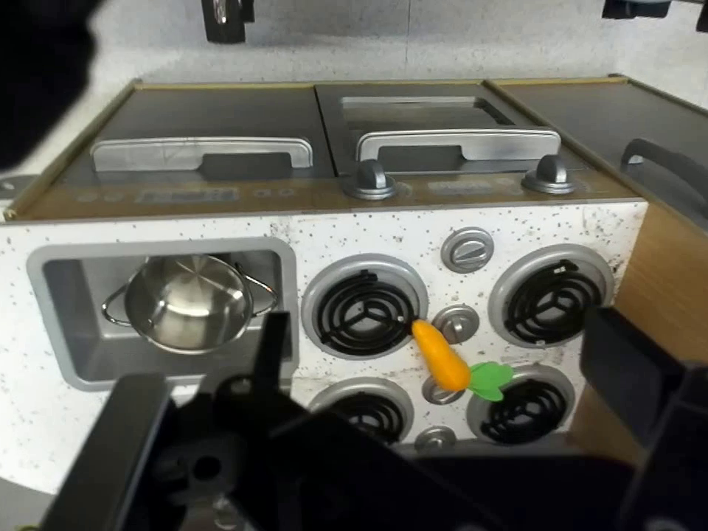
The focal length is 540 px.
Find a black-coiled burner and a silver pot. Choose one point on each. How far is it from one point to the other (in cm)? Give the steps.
Black-coiled burner: pixel (550, 301), depth ~ 56.4 cm
Silver pot: pixel (189, 299), depth ~ 57.8 cm
Gap across the image ~ 38.0 cm
Depth gap = 57.8 - 56.4 = 1.4 cm
Distance = sqrt(gap across the image**2 + depth gap**2) = sqrt(38.0**2 + 1.4**2) = 38.0 cm
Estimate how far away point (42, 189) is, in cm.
54.3
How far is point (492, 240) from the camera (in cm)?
52.7
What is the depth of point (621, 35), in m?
0.967
